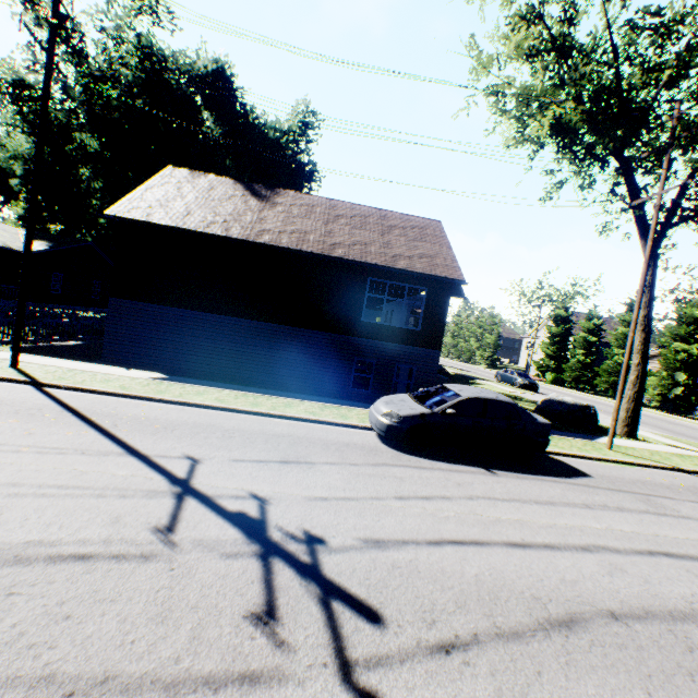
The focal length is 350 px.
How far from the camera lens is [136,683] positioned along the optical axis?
2.47 metres

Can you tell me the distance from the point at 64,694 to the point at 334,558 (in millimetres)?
2520

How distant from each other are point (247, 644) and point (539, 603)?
3.22 meters

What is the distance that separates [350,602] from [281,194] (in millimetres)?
20351

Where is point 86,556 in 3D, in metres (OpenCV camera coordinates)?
(-2.65, 2.10, 3.53)

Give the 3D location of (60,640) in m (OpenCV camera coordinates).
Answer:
(-2.20, 2.22, 2.66)

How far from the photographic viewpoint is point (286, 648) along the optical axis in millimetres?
2928

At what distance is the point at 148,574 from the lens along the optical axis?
11.3 feet

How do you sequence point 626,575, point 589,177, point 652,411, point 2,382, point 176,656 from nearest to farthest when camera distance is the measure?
point 176,656, point 626,575, point 2,382, point 589,177, point 652,411

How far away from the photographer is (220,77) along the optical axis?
33281 millimetres

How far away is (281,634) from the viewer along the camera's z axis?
3053 mm

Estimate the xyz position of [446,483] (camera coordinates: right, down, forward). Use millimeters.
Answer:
(1962, 2708, 7016)

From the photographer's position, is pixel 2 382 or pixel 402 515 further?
pixel 2 382

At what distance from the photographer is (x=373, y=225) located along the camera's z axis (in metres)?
19.2

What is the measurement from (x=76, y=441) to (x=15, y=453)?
2.79 ft

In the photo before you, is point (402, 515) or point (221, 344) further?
point (221, 344)

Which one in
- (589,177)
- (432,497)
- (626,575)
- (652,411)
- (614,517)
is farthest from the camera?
(652,411)

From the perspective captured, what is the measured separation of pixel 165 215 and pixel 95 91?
2994 centimetres

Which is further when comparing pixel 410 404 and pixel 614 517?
pixel 410 404

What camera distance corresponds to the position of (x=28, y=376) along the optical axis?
9.41 metres

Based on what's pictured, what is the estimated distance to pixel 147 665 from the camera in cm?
260

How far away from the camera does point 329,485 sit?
606 centimetres

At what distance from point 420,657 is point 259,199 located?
1995 centimetres
